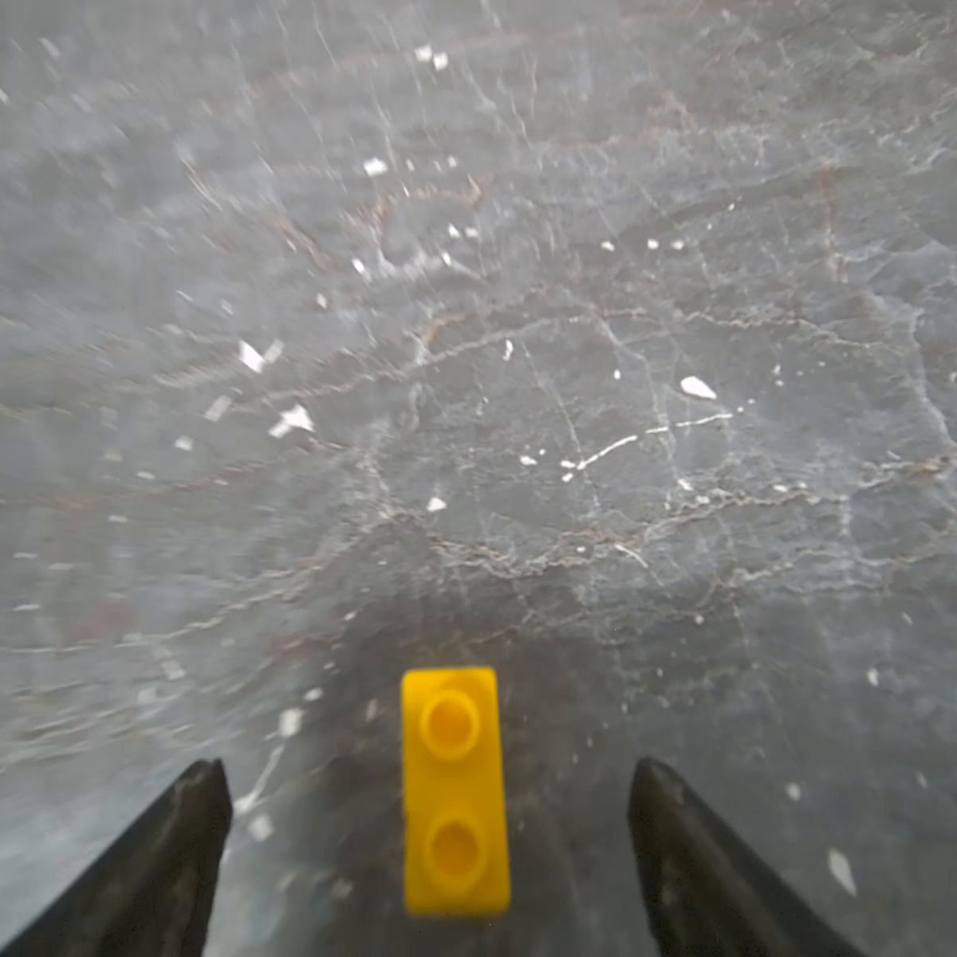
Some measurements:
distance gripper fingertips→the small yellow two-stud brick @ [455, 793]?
1.3 cm

